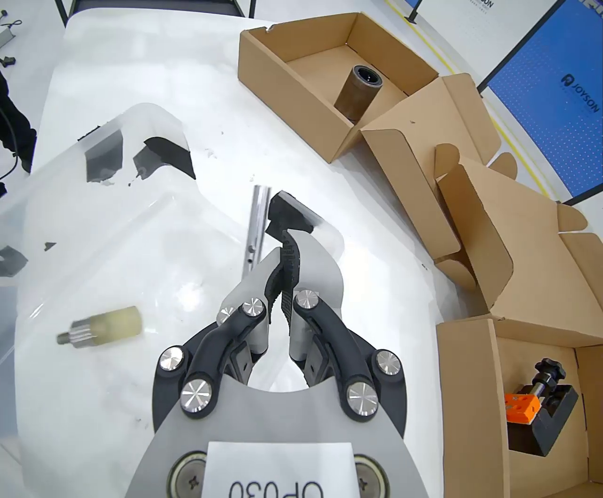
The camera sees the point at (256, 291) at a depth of 3.8 inches.
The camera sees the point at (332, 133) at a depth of 11.6 inches.
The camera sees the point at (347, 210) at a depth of 12.0 inches.
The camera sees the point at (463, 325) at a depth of 9.4 inches.
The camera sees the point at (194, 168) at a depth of 10.8 inches.
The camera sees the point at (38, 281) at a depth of 7.7 inches.
